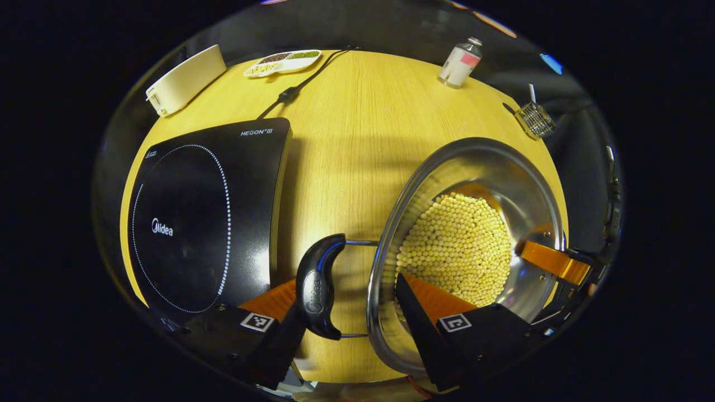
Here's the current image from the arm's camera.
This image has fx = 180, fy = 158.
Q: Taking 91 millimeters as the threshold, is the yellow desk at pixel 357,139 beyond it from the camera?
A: yep
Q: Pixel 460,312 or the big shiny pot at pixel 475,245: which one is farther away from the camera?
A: That's the big shiny pot at pixel 475,245.
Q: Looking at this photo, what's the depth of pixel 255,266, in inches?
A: Close to 4.1 inches.
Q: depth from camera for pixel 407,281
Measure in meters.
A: It's about 0.124 meters away.
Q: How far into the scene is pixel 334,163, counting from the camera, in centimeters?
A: The camera is 18.0 centimeters from pixel 334,163.
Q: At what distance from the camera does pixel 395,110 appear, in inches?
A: Close to 8.4 inches.
